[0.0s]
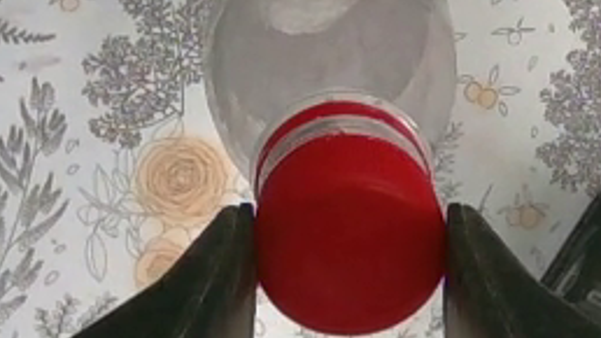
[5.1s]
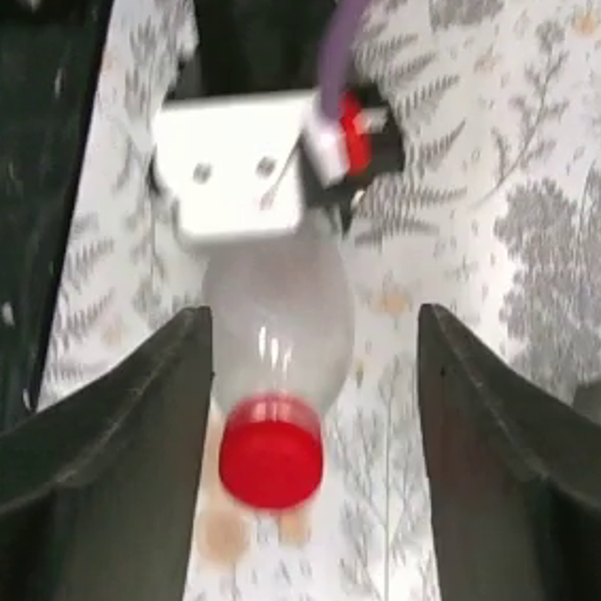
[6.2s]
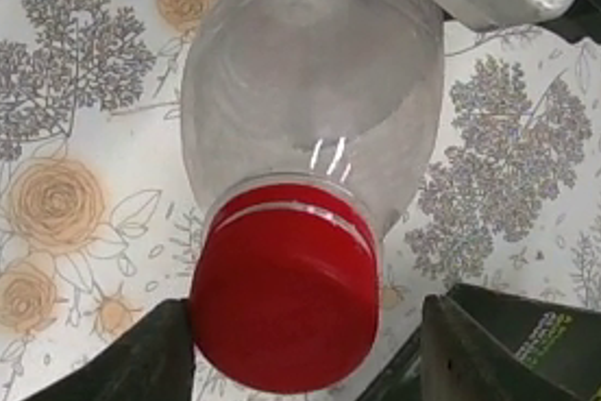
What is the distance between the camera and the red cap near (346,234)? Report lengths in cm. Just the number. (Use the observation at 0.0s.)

13.7

